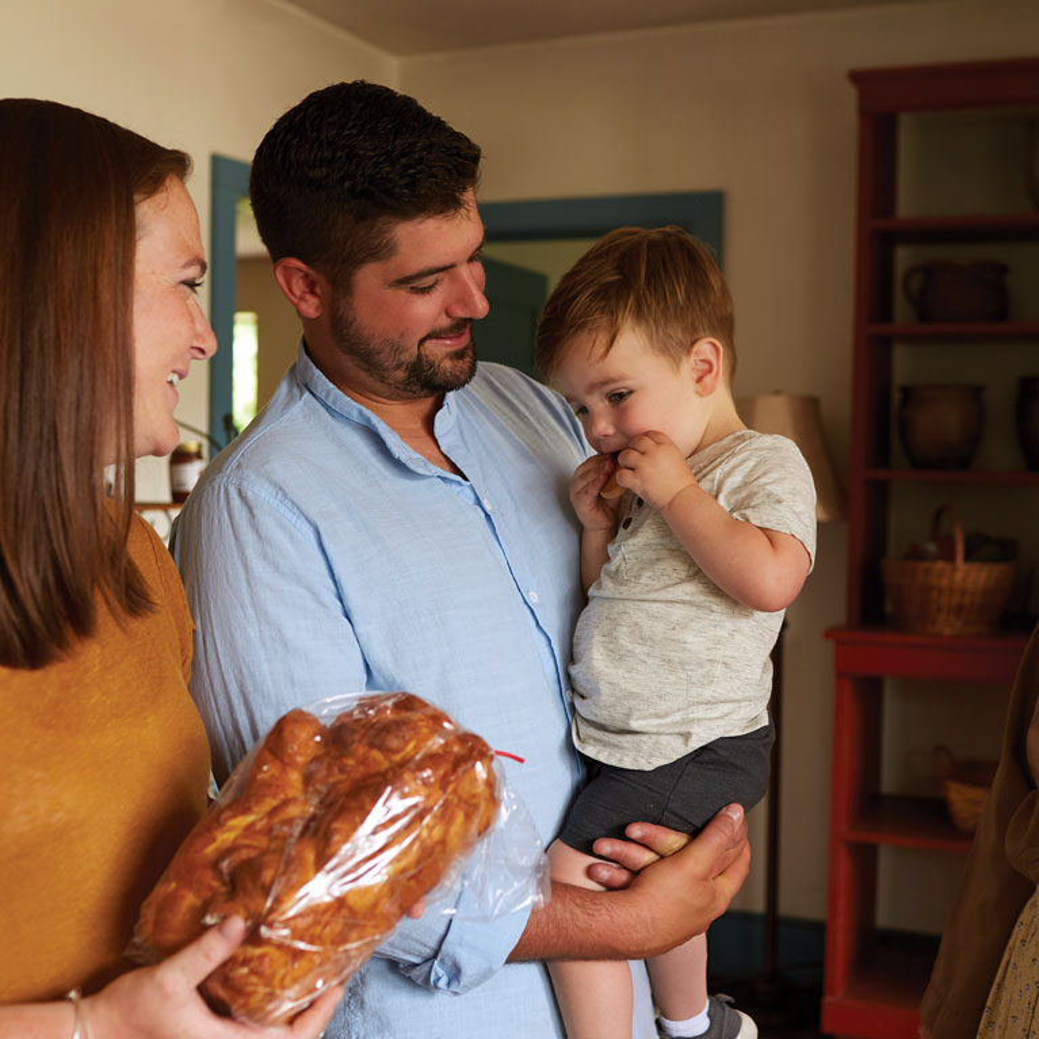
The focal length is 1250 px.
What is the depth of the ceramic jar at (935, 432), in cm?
361.1
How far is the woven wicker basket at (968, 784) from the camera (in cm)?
356.6
